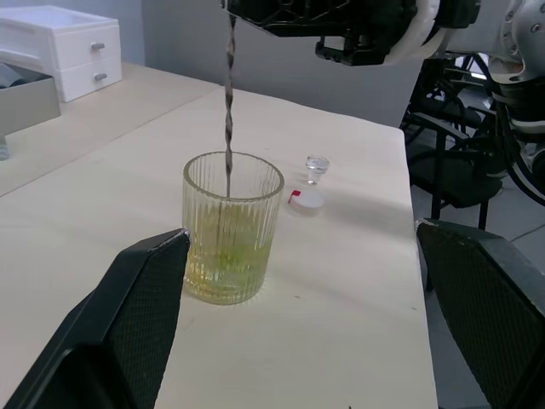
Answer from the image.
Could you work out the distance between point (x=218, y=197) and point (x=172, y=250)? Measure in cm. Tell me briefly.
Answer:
Roughly 13.5 centimetres.
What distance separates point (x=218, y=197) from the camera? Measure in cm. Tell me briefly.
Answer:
Roughly 21.7 centimetres.
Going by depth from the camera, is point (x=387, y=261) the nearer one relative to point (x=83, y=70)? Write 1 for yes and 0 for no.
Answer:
1
